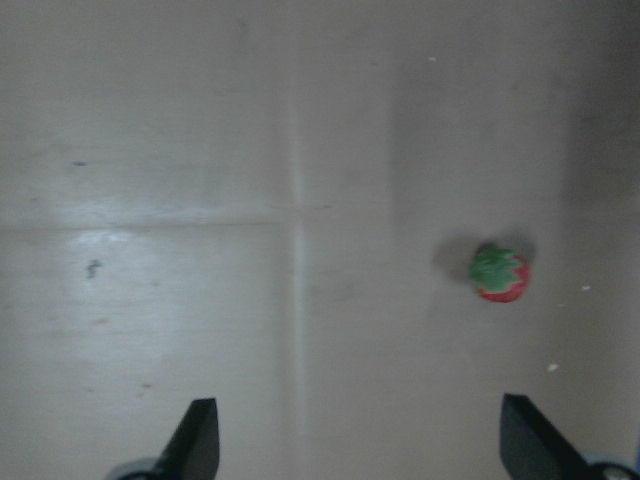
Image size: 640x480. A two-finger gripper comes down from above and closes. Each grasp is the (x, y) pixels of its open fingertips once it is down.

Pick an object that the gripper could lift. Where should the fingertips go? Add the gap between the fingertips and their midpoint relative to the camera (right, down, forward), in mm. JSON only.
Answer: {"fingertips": [[459, 301], [523, 235]], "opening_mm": 52, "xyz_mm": [97, 16, 265]}

